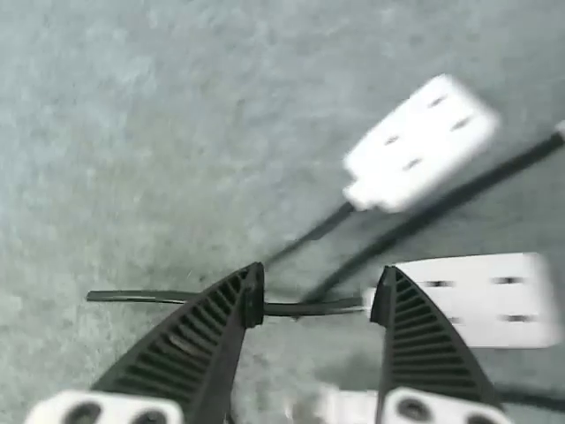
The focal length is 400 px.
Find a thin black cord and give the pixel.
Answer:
(299, 307)

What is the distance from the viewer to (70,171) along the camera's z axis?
0.222 metres

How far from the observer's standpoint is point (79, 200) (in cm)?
21.7

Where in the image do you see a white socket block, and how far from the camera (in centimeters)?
[418, 142], 14.7 centimeters

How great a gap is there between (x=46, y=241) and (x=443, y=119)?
21.0cm

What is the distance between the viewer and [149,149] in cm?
20.8

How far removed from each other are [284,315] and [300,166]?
6.6 centimetres

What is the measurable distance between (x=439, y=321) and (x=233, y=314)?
53 millimetres

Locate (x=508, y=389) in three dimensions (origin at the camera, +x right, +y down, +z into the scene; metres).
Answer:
(0.077, 0.063, 0.141)

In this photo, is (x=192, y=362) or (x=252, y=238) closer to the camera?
(x=192, y=362)

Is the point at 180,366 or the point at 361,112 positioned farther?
the point at 361,112

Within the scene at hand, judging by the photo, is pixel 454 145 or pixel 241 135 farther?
pixel 241 135

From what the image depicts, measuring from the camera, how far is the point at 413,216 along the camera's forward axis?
161 mm

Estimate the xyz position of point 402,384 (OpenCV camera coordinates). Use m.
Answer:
(0.023, 0.036, 0.083)

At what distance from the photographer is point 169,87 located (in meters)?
0.209

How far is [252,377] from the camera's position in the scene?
17.1 centimetres

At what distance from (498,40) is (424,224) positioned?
8.1cm

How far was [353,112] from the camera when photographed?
0.176 metres

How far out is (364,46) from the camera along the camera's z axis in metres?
0.179
